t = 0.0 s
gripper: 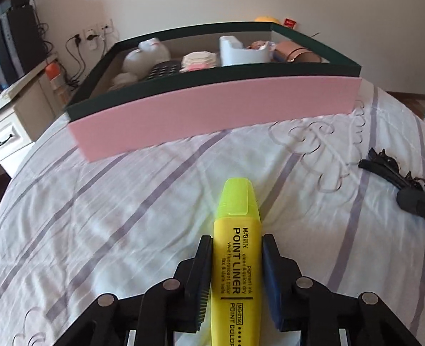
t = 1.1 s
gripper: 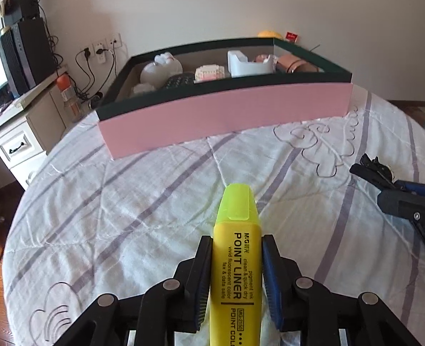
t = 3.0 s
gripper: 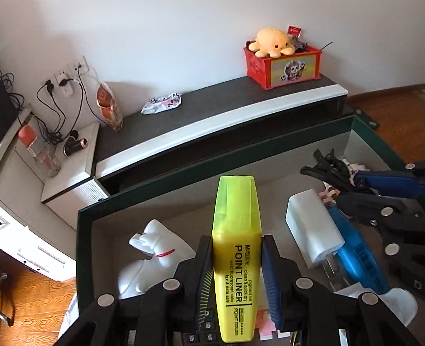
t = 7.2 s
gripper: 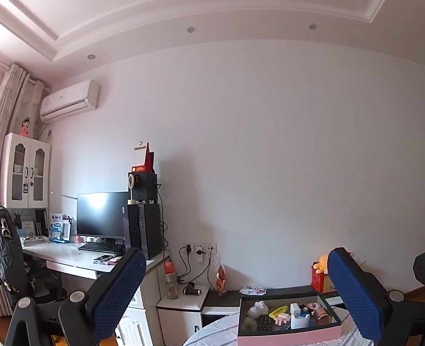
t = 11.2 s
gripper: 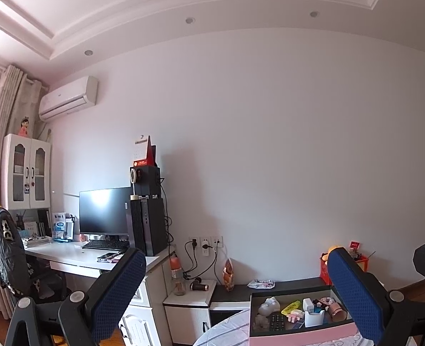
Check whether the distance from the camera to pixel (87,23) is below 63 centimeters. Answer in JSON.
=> {"value": false}
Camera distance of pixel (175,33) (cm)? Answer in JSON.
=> {"value_cm": 177.5}
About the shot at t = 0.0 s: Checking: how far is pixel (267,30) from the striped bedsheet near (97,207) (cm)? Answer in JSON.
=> {"value_cm": 38.2}
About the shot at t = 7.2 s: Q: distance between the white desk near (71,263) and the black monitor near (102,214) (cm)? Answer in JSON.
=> {"value_cm": 50.7}
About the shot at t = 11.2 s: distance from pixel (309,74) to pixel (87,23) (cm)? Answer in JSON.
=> {"value_cm": 209.7}
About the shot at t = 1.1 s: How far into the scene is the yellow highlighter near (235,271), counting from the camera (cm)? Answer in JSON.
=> {"value_cm": 9.5}
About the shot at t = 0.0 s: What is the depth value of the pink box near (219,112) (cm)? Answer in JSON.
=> {"value_cm": 18.1}
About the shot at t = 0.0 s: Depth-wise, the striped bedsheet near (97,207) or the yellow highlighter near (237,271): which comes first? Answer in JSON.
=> {"value": "yellow highlighter"}
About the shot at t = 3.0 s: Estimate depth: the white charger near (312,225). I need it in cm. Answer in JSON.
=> {"value_cm": 13.6}
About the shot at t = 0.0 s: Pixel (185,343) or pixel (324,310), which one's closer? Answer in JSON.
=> {"value": "pixel (324,310)"}
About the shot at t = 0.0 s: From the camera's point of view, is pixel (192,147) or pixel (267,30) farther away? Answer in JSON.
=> {"value": "pixel (267,30)"}
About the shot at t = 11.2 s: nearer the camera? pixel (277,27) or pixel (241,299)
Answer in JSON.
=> {"value": "pixel (241,299)"}
